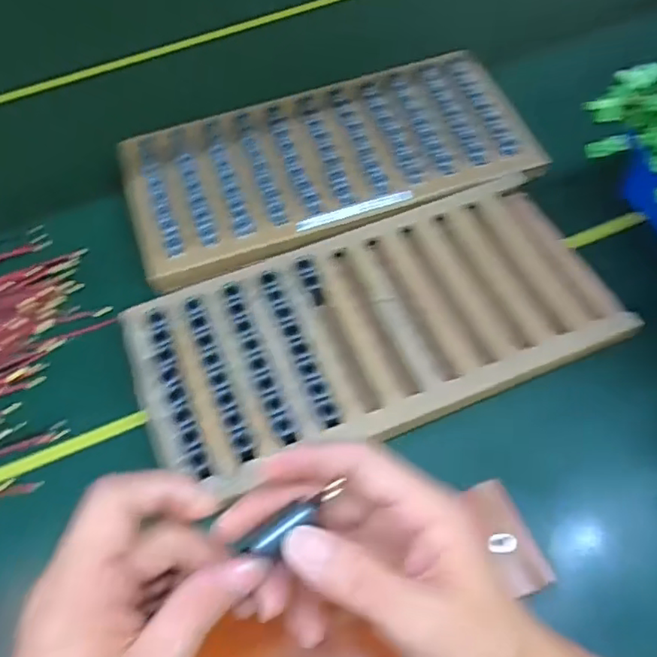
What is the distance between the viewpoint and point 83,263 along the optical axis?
21.24 inches

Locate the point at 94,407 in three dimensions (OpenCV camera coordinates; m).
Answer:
(-0.182, 0.062, 0.465)

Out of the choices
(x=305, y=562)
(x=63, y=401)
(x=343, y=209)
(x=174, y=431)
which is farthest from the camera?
(x=343, y=209)

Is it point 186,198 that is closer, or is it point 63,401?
point 63,401

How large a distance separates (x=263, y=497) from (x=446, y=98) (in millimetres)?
456

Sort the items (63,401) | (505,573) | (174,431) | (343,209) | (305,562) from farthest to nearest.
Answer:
(343,209) > (63,401) > (174,431) > (505,573) > (305,562)

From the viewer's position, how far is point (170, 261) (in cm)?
50.0

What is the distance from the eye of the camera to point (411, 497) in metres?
0.262

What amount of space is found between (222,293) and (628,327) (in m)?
0.314

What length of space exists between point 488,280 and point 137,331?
0.930ft

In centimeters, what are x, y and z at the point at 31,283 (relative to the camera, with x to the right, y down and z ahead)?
(-25.8, -3.9, 52.1)

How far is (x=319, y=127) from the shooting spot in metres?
0.577

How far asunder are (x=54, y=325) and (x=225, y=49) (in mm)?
440

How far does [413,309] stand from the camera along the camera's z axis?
0.475 m

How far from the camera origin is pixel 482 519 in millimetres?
401

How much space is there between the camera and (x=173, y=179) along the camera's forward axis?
1.809ft

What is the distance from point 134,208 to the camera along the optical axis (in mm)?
541

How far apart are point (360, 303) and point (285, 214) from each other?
0.113 meters

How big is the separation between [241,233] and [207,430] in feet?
0.589

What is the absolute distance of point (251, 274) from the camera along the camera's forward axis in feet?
1.605

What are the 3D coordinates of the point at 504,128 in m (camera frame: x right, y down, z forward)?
(0.165, -0.187, 0.560)

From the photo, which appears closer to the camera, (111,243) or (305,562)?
(305,562)
